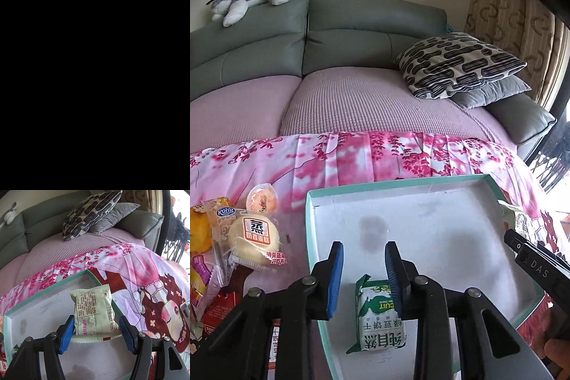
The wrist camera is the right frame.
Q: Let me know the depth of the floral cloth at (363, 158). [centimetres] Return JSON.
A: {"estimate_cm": 27.4}
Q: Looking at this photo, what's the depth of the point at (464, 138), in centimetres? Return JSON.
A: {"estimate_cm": 39.6}
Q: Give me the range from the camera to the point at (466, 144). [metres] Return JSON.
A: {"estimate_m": 0.377}
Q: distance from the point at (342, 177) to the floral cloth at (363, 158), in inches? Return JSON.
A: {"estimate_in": 2.1}
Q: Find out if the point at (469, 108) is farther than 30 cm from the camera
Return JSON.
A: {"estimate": true}
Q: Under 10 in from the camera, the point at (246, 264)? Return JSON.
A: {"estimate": true}
